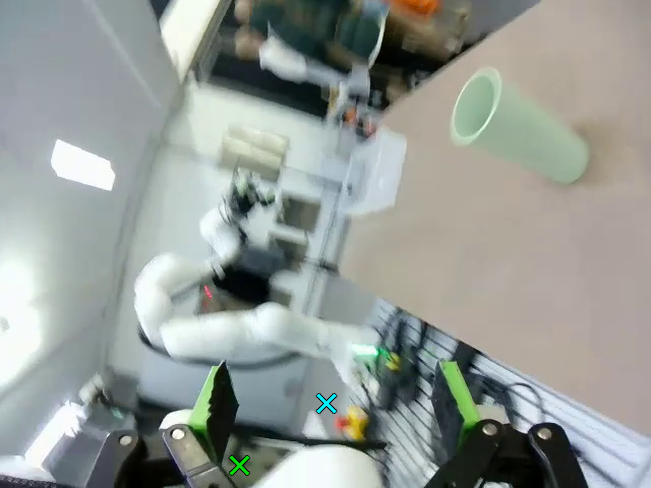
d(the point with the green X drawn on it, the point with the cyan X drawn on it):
2.29 m
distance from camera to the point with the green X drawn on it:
1.11 m
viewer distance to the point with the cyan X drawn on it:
3.29 m
